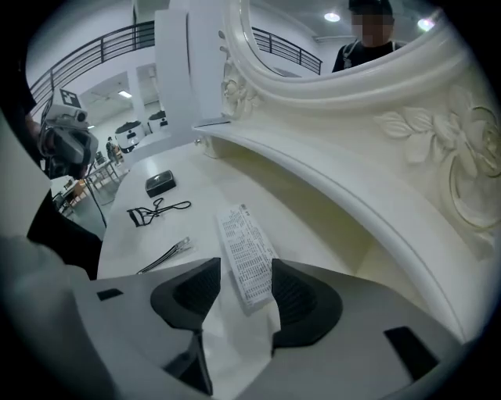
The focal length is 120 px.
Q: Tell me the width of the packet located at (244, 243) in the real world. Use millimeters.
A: 48
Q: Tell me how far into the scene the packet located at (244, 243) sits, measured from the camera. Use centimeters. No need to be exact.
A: 13
